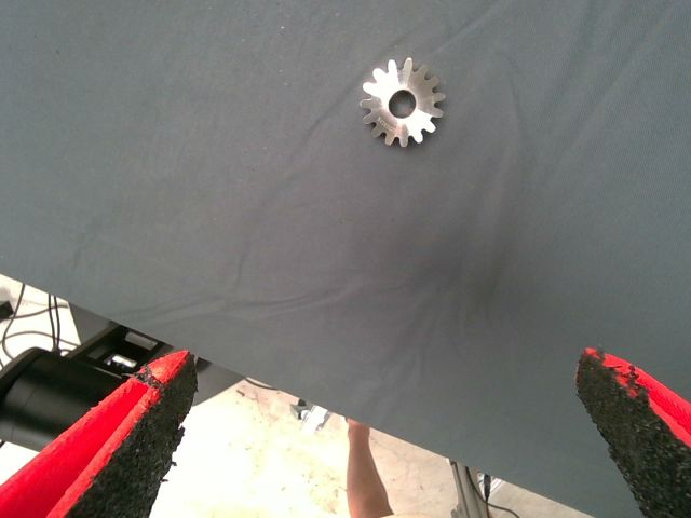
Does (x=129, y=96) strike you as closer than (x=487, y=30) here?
No

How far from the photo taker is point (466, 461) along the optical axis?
1.327ft

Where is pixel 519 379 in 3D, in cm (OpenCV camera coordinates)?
(14.9, 11.2, 36.7)

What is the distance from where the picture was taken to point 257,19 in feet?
0.848

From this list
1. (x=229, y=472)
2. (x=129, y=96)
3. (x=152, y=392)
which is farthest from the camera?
(x=229, y=472)

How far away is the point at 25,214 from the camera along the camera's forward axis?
30.9 centimetres

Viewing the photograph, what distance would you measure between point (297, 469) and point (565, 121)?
1.770 meters

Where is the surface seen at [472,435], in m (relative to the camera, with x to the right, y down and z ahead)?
(0.115, 0.174, 0.393)

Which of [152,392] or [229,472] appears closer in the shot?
[152,392]

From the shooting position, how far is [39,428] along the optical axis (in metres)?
0.556

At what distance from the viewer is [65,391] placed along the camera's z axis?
57.5 centimetres

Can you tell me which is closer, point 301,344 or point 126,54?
point 126,54

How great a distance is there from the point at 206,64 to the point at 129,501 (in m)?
0.265

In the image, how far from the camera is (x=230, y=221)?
0.313 metres

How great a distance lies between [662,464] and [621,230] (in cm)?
29.0

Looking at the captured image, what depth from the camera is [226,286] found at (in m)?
0.335

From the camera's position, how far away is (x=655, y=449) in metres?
0.074

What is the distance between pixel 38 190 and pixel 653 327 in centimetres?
49.9

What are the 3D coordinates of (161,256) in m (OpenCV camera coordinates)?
(-0.150, 0.002, 0.324)

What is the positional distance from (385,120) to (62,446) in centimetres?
25.1

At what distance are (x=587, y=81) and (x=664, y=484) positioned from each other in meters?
0.273

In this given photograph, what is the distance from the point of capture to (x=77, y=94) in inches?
10.91

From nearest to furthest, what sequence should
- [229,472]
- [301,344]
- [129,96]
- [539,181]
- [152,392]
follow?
[152,392], [129,96], [539,181], [301,344], [229,472]
